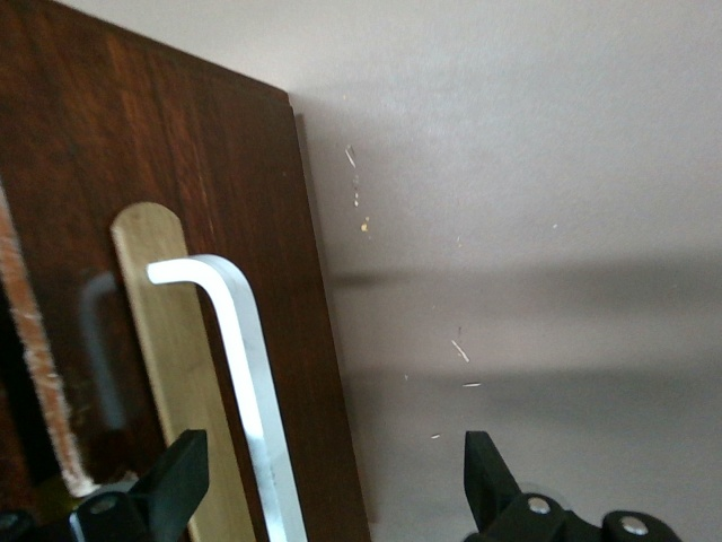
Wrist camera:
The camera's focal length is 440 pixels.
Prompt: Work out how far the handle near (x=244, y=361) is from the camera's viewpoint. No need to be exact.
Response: around 143 millimeters

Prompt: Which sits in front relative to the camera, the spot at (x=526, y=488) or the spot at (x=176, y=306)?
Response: the spot at (x=176, y=306)

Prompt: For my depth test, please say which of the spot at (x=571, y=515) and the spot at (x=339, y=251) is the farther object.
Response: the spot at (x=339, y=251)

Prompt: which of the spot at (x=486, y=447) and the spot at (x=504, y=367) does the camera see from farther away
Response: the spot at (x=504, y=367)

